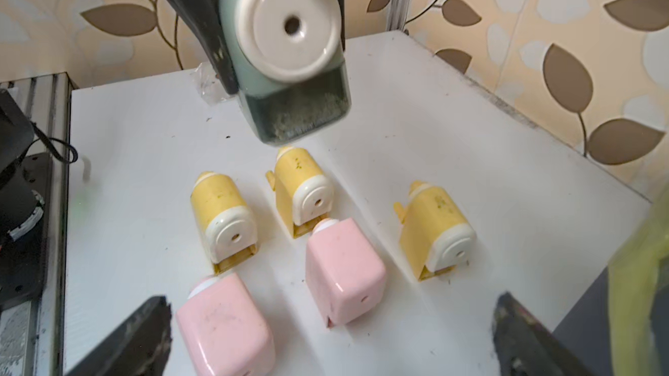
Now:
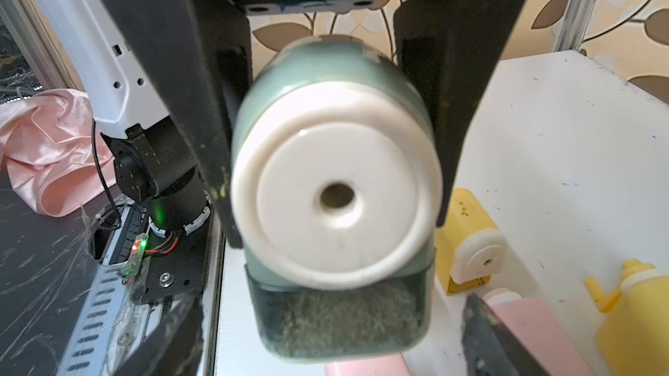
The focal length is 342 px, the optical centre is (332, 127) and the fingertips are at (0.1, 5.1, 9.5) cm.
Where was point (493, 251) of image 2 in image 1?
[321, 192]
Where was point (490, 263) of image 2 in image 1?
[320, 202]
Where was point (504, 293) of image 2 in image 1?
[328, 221]
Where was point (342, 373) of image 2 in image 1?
[191, 313]
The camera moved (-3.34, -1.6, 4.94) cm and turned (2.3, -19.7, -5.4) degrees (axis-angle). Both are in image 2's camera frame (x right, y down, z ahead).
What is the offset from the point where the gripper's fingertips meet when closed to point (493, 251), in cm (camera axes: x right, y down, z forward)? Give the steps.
Match in image 1: (321, 192)
Lens distortion: small
Corrected for the turn = (321, 192) rotated by (-2.3, 19.7, 5.4) degrees = (435, 214)
Parallax in x = 435 - 493 = -58 px
Pixels from centre = 435 - 332 = 103 px
Depth = (focal length * move right - pixels from centre * move ahead) / parallax = (342 * (-3.34) - 103 * 4.94) / (-58) = (-1142.28 - 508.82) / (-58) = -1651.1 / (-58) = 28.5 cm
Right of the camera ≈ 13.3 cm
Down from the camera ≈ 9.7 cm
Offset = (right, down, depth) - fingertips = (13.3, 9.7, 28.5) - (0.1, 5.1, 9.5) = (13.2, 4.6, 19.0) cm
Between the fingers? no
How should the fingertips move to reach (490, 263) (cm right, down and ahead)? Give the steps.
Match in image 1: (320, 202)
Lens distortion: small
Corrected for the turn = (320, 202) rotated by (-2.3, 19.7, 5.4) degrees = (433, 225)
Parallax in x = 433 - 490 = -57 px
Pixels from centre = 433 - 332 = 101 px
Depth = (focal length * move right - pixels from centre * move ahead) / parallax = (342 * (-3.34) - 101 * 4.94) / (-57) = (-1142.28 - 498.94) / (-57) = -1641.22 / (-57) = 28.8 cm
Right of the camera ≈ 13.3 cm
Down from the camera ≈ 10.7 cm
Offset = (right, down, depth) - fingertips = (13.3, 10.7, 28.8) - (0.1, 5.1, 9.5) = (13.2, 5.6, 19.3) cm
Between the fingers? no
